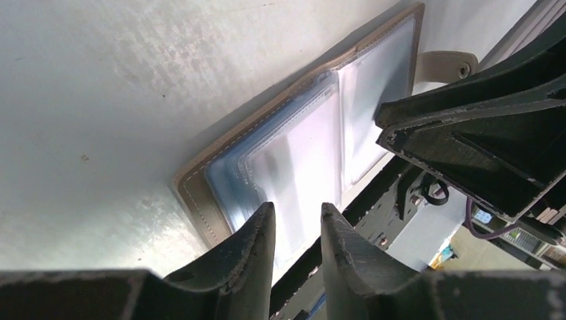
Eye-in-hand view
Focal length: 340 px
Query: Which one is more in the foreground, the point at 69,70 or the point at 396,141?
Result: The point at 69,70 is closer to the camera.
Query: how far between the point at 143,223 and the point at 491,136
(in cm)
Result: Best guess: 16.6 cm.
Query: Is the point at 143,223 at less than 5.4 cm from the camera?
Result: nope
